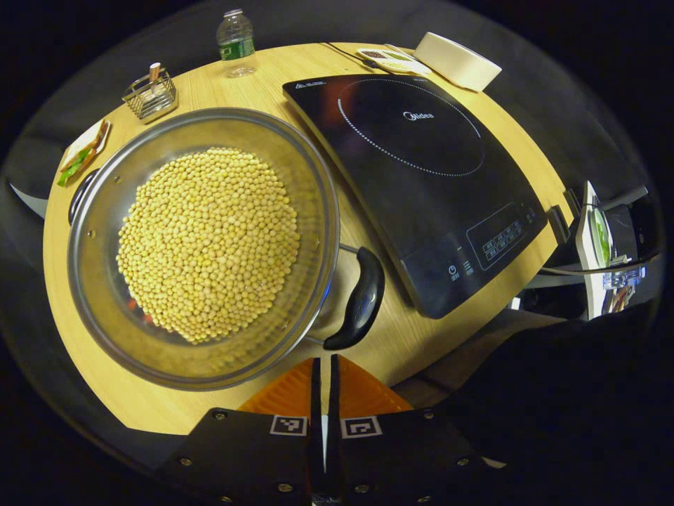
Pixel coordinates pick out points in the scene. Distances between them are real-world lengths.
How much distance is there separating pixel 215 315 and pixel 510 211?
0.35 meters

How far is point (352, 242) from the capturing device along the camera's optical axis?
0.23 meters

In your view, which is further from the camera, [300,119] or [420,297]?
[300,119]

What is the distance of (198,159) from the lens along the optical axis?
19.6 centimetres

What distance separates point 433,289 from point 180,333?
9.62 inches

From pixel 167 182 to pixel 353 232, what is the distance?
0.721 feet

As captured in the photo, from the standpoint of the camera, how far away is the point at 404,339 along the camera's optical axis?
0.22 meters

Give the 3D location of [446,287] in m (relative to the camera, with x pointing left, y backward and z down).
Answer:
(-0.100, -0.185, 0.034)

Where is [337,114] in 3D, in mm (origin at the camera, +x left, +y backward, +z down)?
(-3, -201, -169)

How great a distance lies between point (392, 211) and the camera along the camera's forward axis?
189 mm

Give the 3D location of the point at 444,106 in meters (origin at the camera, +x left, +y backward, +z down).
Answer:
(-0.155, -0.224, -0.233)

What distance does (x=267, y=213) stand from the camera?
20.5 centimetres

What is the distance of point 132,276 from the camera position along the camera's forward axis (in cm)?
16.4

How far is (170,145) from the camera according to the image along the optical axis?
0.17m

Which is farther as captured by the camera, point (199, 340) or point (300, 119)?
point (300, 119)

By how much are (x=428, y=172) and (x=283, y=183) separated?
145 millimetres

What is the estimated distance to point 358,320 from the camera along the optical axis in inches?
6.02

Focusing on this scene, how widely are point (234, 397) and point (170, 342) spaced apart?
0.327ft

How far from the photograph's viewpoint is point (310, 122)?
7.85 inches

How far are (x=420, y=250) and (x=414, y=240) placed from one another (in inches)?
0.43
